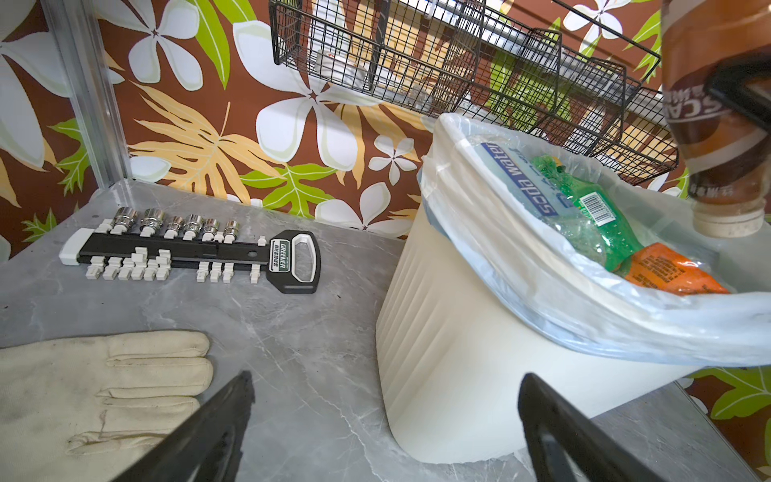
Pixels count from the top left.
### Side of the green bottle with respect to the end effector: left or right?
Right.

### Lateral offset, tool tip to the cream glove?
10.3 inches left.

### The cream glove: how far in front of the fingers, along the direction the hand points?
Approximately 4.0 inches.

### How far must the end effector move forward until its tips are level with the green bottle?
Approximately 7.7 inches.

